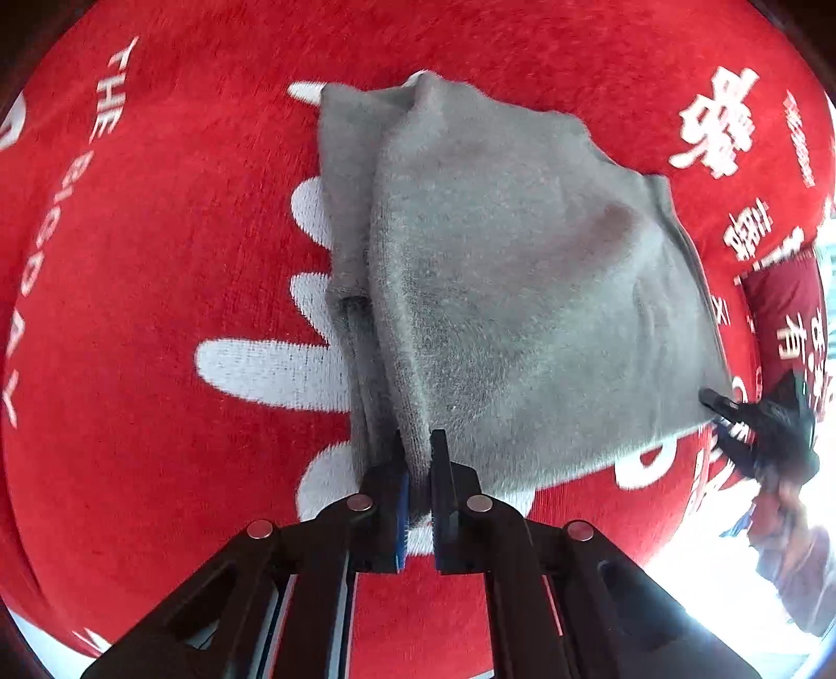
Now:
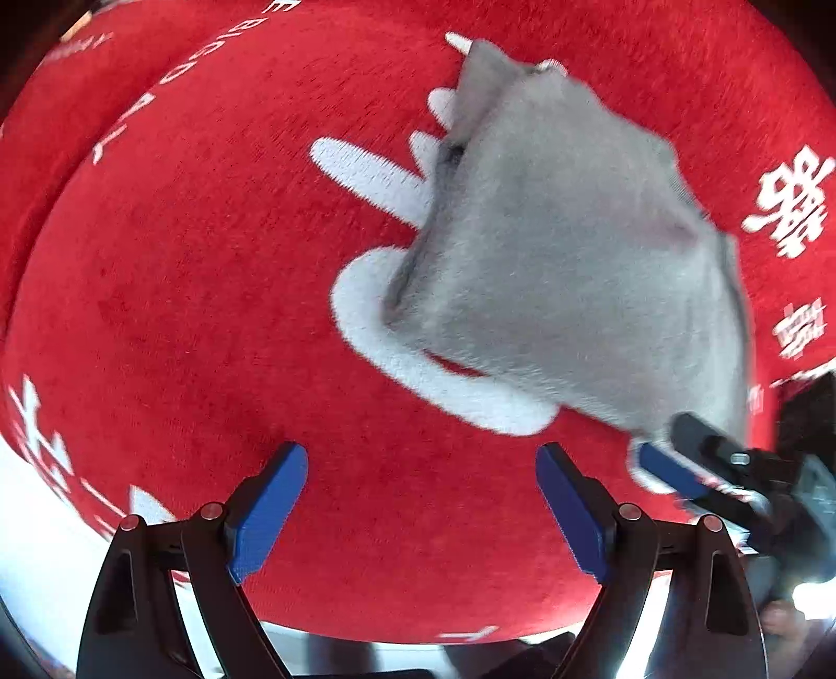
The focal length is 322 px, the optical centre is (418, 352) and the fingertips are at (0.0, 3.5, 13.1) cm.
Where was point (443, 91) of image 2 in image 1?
[306, 188]
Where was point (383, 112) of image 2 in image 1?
[249, 268]
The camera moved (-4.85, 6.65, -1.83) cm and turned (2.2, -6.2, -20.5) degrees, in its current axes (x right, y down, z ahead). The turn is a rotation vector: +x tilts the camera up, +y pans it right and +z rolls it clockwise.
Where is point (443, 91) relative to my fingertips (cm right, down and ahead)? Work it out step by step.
In image 1: (306, 188)
Lens distortion: too large to triangulate
Depth ~ 16.8 cm
Right of the camera ~ 1.7 cm
Down from the camera ~ -18.1 cm
From the fingertips = (right, down, depth) - fingertips = (1.7, -18.1, 16.8) - (0.0, 3.5, 13.1) = (1.7, -21.6, 3.7) cm
Would the fingertips close on that exact spot? no
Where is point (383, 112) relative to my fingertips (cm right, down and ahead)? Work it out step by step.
In image 1: (249, 268)
Lens distortion: too large to triangulate
Depth ~ 15.6 cm
Right of the camera ~ -2.2 cm
Down from the camera ~ -14.7 cm
From the fingertips = (right, down, depth) - fingertips = (-2.2, -14.7, 15.6) - (0.0, 3.5, 13.1) = (-2.2, -18.2, 2.5) cm
Would the fingertips close on that exact spot? no
